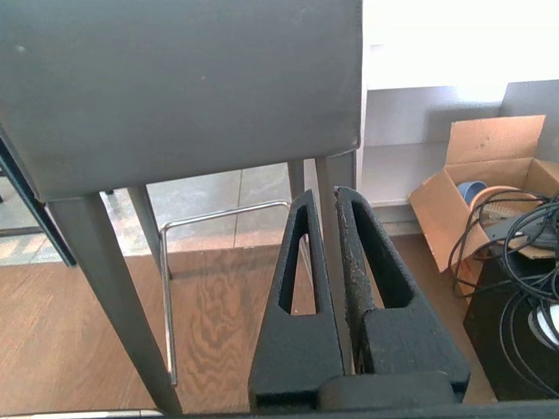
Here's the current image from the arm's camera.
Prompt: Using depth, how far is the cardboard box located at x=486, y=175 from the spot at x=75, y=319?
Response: 112.8cm

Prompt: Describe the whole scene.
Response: A black two-fingered gripper points into a room with a brown wood-look floor, next to a dark grey piece of furniture with metal legs. On the right, an open cardboard box holds a few items, with a tangle of black cables beside it. White shelving stands behind the box, and paler flooring shows at the back left.

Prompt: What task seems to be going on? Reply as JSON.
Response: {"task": "unclear", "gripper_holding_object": false}

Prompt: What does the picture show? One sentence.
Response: A black gripper is seen near a grey metal-legged piece of furniture, with an open cardboard box and black cables off to the right.

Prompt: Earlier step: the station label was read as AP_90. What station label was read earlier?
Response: The station label read earlier was AP_90.

